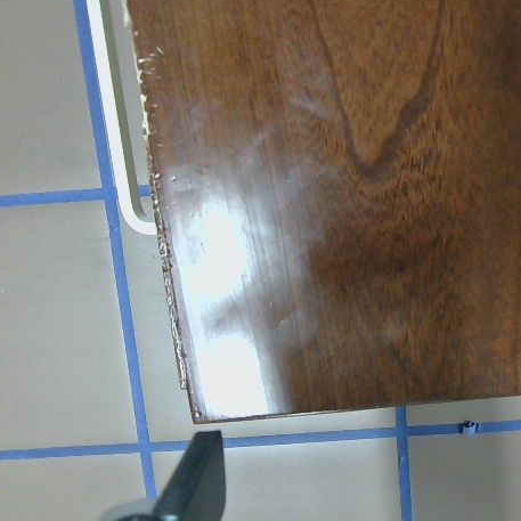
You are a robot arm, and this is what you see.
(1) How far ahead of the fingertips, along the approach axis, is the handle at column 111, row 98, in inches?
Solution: 5.7in
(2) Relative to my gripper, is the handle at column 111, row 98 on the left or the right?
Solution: Left
